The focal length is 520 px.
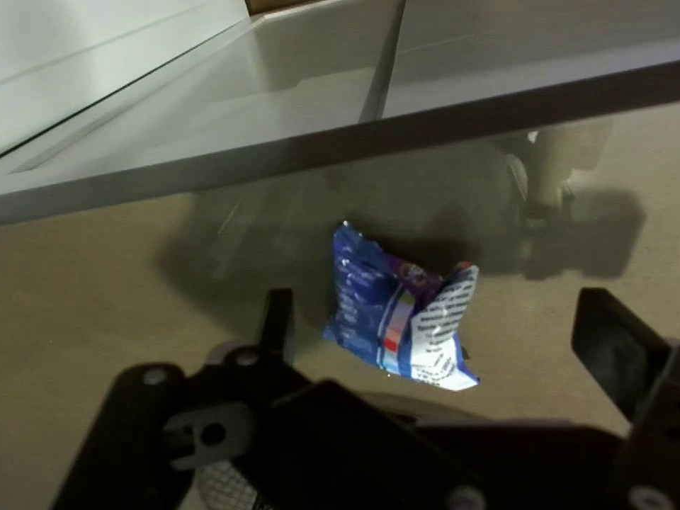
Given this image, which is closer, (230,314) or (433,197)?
(433,197)

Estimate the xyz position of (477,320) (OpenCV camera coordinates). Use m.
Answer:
(0.054, 0.026, 0.205)

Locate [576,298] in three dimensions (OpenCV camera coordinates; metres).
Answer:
(0.088, 0.016, 0.193)

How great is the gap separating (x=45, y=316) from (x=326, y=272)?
0.134 metres

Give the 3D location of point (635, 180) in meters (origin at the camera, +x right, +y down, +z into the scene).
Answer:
(0.094, -0.024, 0.166)

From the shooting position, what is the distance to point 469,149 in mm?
167

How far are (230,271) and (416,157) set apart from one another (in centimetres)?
8.6

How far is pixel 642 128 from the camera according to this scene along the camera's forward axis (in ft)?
0.514

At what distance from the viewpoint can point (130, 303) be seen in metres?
0.222

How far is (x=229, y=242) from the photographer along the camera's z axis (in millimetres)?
198

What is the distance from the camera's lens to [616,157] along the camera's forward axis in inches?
6.40

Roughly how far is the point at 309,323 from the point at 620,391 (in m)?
0.117

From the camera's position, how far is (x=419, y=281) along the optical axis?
167 mm

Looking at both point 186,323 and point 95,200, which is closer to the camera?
point 95,200

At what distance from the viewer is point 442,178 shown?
17.3cm

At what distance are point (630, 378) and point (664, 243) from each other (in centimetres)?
6.8

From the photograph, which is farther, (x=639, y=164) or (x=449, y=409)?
(x=449, y=409)

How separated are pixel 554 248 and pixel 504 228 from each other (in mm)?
20

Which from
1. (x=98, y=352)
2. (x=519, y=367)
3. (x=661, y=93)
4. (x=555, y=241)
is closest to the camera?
(x=661, y=93)

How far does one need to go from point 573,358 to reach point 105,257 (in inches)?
7.60

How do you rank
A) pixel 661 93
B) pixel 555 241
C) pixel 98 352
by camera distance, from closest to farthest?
pixel 661 93 → pixel 555 241 → pixel 98 352

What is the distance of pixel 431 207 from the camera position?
0.180 metres

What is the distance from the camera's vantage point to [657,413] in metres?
0.090
